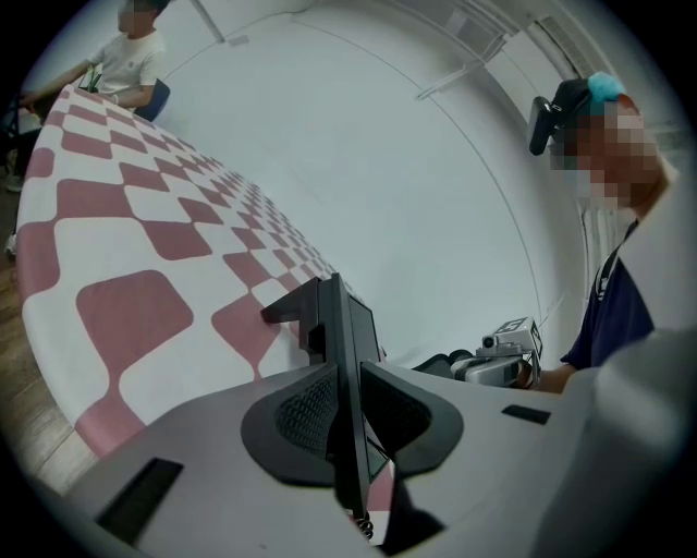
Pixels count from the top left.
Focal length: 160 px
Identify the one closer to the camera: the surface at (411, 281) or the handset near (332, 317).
the handset near (332, 317)
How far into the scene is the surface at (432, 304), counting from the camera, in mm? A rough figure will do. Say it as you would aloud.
one thousand sixty-six millimetres
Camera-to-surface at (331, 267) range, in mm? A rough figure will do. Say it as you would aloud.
nine hundred forty-one millimetres
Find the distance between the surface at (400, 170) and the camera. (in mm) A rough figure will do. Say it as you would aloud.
eight hundred seventy-two millimetres
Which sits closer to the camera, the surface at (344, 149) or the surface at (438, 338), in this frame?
the surface at (344, 149)
